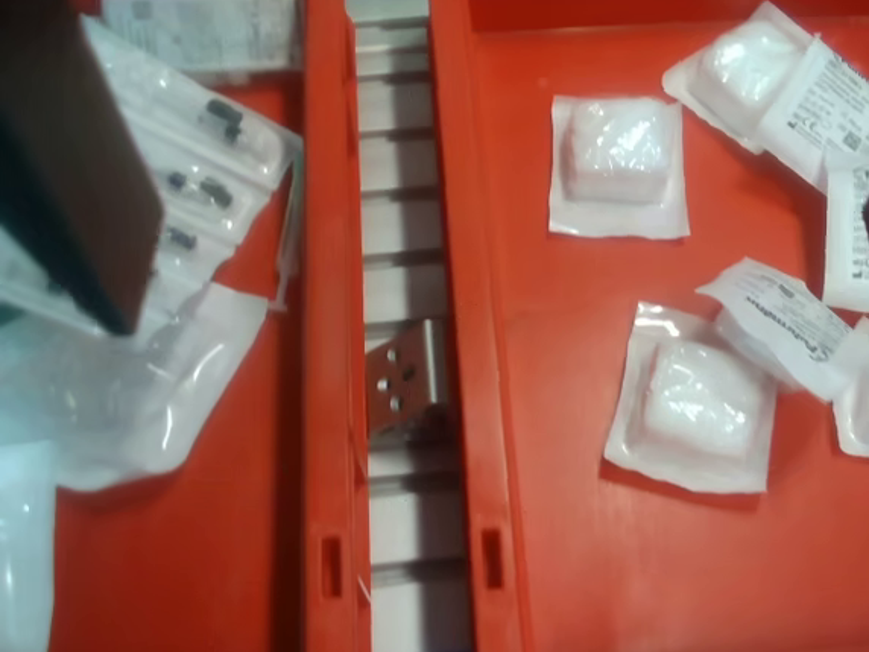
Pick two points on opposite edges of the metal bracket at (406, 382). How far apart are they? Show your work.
Physical size ≈ 4.5 cm
Edges: (405, 332), (409, 433)
Size in the image = √((409 − 405)² + (433 − 332)²) = 101 px
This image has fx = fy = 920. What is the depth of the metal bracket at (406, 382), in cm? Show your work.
Depth = focal length × physical size ÷ size in the image = 920 × 4.5 ÷ 101 = 41.0 cm
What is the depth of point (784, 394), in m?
0.435
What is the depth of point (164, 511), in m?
0.404
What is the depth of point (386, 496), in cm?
41.3
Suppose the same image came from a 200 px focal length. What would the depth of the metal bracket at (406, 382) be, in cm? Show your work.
Depth = focal length × physical size ÷ size in the image = 200 × 4.5 ÷ 101 = 8.9 cm
